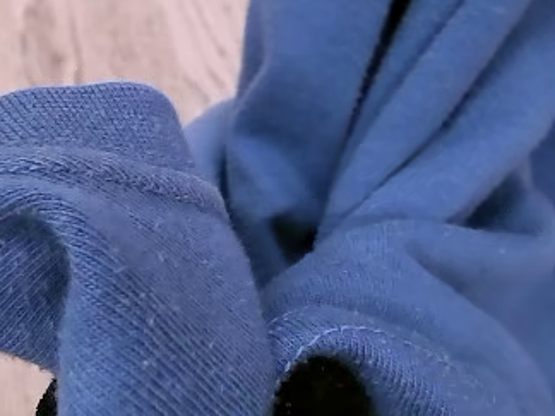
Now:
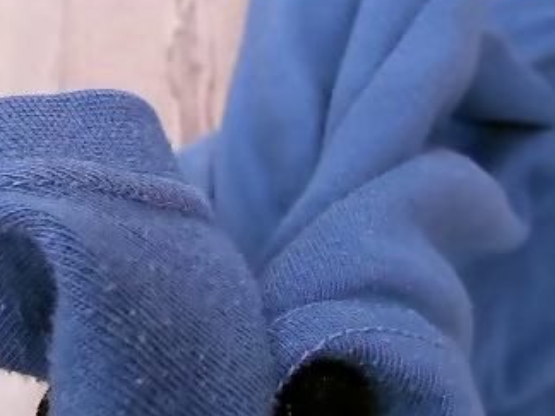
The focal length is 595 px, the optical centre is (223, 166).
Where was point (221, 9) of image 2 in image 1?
out of view
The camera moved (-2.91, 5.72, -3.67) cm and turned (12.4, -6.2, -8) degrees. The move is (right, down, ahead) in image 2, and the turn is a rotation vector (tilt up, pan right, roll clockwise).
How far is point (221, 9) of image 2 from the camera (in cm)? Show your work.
In image 1: out of view, so can't triangulate
Depth by eye ~ 35.2 cm
